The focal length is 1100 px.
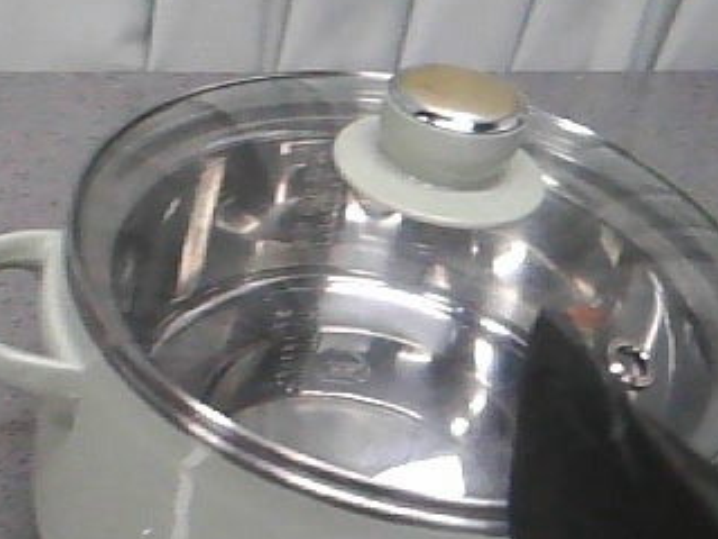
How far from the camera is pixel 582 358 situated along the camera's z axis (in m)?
0.107

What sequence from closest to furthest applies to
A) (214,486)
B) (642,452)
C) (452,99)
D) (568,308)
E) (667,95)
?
(642,452)
(214,486)
(452,99)
(568,308)
(667,95)

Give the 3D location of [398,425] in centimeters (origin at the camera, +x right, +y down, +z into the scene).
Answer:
(1.6, 6.6, 47.9)

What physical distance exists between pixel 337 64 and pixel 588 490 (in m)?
0.716

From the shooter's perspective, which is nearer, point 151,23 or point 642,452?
point 642,452

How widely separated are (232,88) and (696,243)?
0.608 feet

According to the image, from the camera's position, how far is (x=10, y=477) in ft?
1.438

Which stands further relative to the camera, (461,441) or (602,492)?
(461,441)

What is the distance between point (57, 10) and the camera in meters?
0.690

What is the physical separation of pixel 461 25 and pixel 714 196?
0.704 feet

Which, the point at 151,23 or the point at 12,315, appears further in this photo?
the point at 151,23

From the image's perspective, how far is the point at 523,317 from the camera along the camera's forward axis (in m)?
0.464

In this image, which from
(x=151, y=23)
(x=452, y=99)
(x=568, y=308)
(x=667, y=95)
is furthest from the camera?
(x=667, y=95)

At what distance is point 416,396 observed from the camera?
1.573 ft

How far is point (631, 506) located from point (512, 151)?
0.260m

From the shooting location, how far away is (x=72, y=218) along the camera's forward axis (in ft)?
1.157

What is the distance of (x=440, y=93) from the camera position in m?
0.343

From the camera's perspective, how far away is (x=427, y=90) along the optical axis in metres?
0.343

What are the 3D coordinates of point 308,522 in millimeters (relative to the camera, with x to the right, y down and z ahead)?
(-13, 64, 287)

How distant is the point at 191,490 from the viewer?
0.299 m

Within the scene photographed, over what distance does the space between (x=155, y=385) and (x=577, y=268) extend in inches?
8.16

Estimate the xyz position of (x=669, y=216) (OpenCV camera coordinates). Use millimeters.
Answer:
(115, -20, 424)

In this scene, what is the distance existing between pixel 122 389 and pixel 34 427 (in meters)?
0.174
